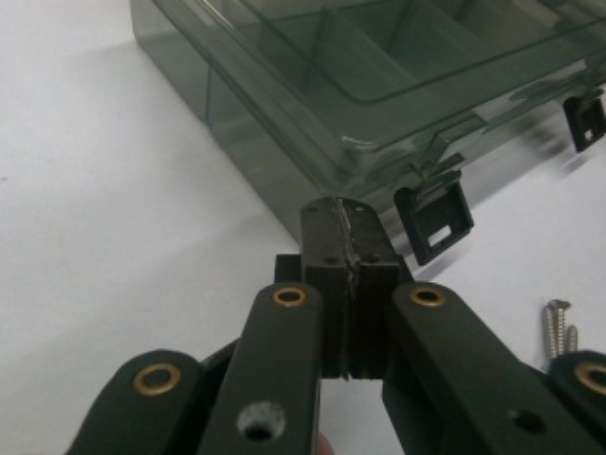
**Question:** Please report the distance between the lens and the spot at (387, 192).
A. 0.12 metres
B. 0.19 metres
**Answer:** A.

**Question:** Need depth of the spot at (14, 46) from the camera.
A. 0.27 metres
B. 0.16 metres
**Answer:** B.

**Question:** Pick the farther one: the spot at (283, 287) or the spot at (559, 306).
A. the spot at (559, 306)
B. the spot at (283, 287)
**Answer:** A.

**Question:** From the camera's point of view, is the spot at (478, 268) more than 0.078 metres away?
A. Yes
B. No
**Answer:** A.

